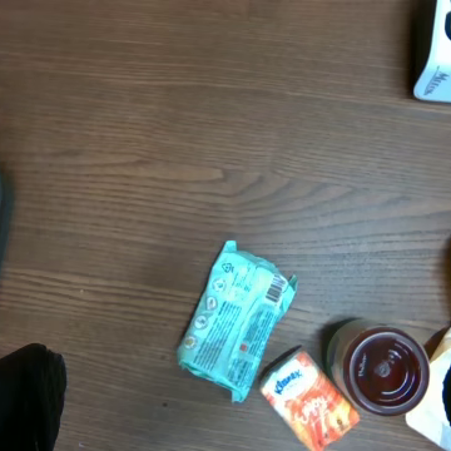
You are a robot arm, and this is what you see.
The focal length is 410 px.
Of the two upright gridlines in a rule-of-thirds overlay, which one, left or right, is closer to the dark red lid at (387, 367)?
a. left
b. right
b
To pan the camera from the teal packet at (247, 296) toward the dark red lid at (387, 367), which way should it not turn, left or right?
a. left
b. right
a
